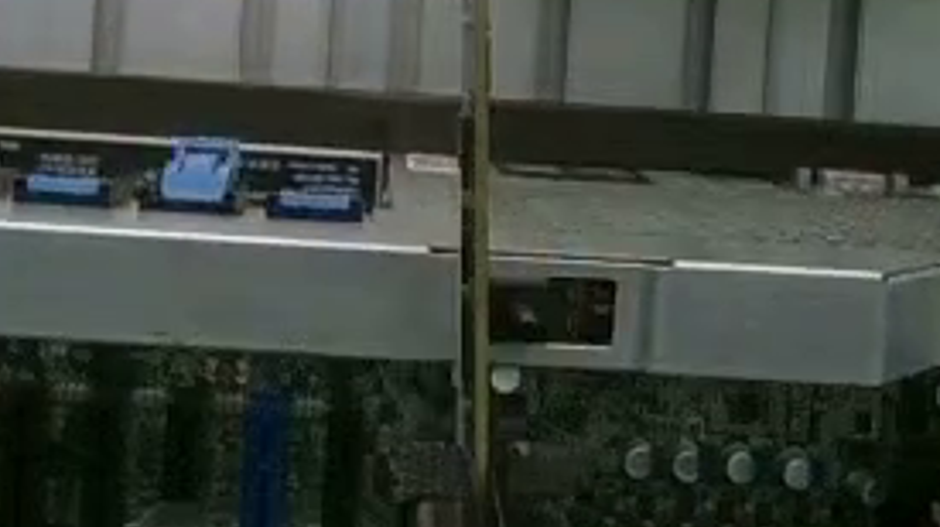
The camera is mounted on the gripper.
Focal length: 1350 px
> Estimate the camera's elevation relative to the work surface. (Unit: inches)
14.4 in
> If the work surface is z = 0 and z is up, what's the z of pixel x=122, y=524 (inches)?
0.7 in
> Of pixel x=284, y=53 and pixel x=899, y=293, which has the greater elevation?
pixel x=899, y=293
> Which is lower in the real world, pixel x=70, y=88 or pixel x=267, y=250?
pixel x=70, y=88
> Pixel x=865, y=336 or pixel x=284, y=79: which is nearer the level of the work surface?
pixel x=284, y=79
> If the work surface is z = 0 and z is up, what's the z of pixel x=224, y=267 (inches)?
6.6 in
